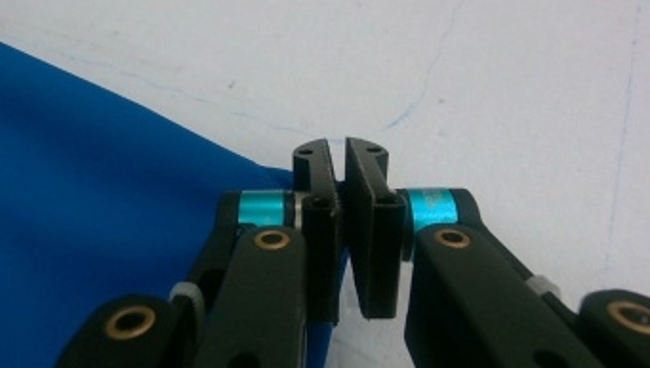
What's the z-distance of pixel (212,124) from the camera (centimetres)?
~16.5 centimetres
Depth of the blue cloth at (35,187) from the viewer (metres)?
~0.153 metres
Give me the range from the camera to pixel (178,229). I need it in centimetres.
~13.3 centimetres
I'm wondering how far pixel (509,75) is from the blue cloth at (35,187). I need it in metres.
~0.193 metres
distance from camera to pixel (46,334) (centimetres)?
~12.0 centimetres
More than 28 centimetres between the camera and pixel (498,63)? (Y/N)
N
